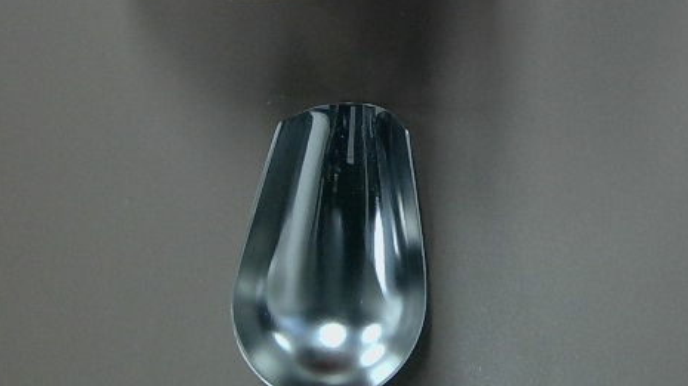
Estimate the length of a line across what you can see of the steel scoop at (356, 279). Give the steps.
Real span ~ 9.6 cm
Opposite edges: (237, 279), (426, 279)
Apparent span = 426 - 237 = 189 px
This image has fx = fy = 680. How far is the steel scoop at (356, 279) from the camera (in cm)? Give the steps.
Distance = focal length * real span / apparent span = 680 * 9.6 / 189 = 34.5 cm
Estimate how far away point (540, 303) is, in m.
0.37
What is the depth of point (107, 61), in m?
0.39
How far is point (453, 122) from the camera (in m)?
0.37
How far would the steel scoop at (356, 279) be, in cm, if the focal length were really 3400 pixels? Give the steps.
Distance = focal length * real span / apparent span = 3400 * 9.6 / 189 = 172.7 cm
